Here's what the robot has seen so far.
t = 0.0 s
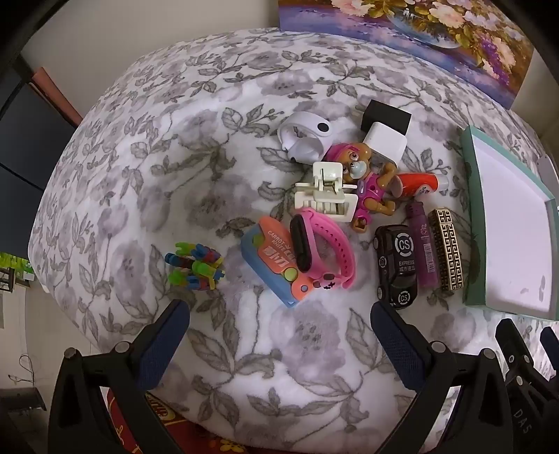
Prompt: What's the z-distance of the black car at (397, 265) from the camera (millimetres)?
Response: 146 millimetres

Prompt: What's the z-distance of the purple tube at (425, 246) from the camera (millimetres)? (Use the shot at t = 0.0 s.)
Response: 161 millimetres

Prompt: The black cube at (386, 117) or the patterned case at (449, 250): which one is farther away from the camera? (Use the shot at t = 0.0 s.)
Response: The black cube

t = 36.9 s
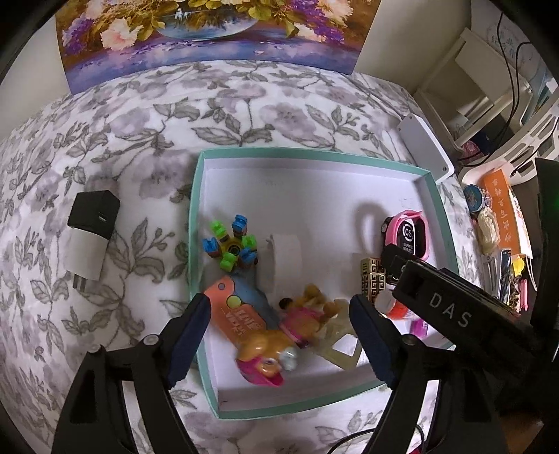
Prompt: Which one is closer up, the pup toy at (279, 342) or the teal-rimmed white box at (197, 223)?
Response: The pup toy

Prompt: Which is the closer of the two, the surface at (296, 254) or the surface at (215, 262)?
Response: The surface at (296, 254)

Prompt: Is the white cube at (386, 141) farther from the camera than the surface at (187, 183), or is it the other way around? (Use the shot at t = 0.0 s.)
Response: The surface at (187, 183)

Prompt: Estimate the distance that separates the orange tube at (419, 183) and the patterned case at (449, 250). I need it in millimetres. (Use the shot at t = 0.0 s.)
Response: 68 millimetres

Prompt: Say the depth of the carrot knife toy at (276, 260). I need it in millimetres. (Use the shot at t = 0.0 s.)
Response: 162 millimetres

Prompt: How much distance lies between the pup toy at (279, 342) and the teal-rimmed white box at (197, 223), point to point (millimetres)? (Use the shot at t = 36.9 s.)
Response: 114 millimetres

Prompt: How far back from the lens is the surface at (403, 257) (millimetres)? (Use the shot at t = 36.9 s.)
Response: 128 millimetres

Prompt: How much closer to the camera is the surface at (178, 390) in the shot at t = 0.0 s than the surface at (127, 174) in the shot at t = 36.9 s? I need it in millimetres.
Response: 26 millimetres

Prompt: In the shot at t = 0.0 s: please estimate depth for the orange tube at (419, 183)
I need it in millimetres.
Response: 162 millimetres

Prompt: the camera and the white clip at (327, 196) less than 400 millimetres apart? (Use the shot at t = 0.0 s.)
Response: Yes

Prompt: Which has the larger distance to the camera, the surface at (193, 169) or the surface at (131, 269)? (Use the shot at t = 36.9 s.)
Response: The surface at (193, 169)

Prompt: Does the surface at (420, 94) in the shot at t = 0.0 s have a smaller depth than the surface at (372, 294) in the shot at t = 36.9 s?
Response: No

